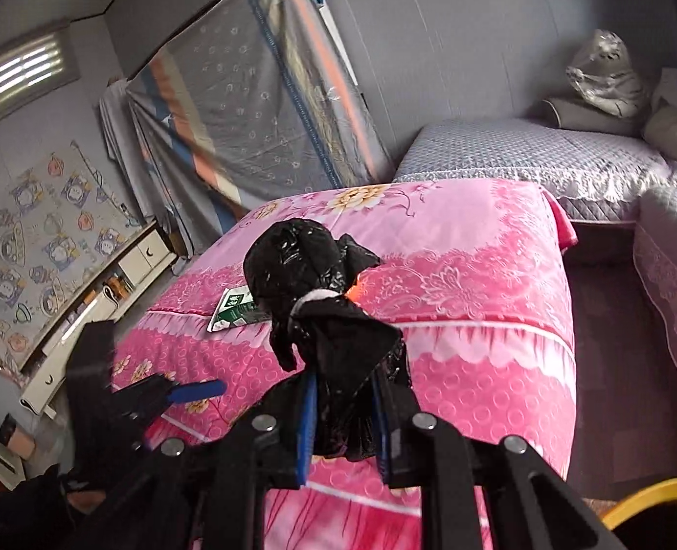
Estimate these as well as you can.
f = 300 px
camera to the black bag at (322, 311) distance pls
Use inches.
roughly 4.6 inches
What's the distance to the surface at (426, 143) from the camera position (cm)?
roughly 127.8 centimeters
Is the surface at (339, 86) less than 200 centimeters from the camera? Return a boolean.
true
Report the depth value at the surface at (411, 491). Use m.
roughly 0.171 meters
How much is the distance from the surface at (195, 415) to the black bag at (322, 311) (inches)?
roughly 11.1 inches
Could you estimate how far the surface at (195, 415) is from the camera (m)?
roughly 0.295 meters
